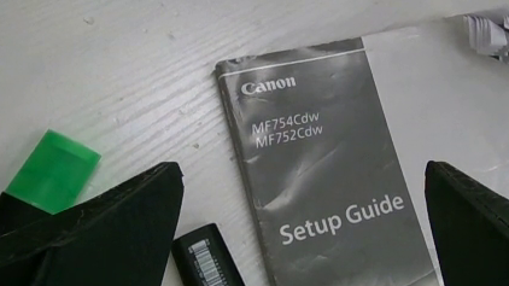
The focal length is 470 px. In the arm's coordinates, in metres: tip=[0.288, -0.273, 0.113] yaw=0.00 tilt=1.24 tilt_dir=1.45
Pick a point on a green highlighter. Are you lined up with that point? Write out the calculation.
Green highlighter: at (53, 176)
Spot straight below the gripper: (239, 214)
Offset right in the picture ≈ -0.086 m
Offset up in the picture ≈ 0.011 m
Picture right, in the arm's axes = (cos(yaw), sin(yaw)) = (cos(0.00), sin(0.00)) = (1.000, 0.000)
Picture up, in the arm's axes = (-sin(yaw), cos(yaw)) = (0.000, 1.000)
Move = offset right × picture right + offset up × picture up = -0.086 × (1.000, 0.000) + 0.011 × (0.000, 1.000) = (-0.086, 0.011) m
New position = tip + move = (0.288, -0.273) + (-0.086, 0.011) = (0.202, -0.262) m
Distance to move = √((-0.086)² + 0.011²) = 0.087 m
Lined up (within 0.02 m)? 0.087 ≥ 0.02, so no
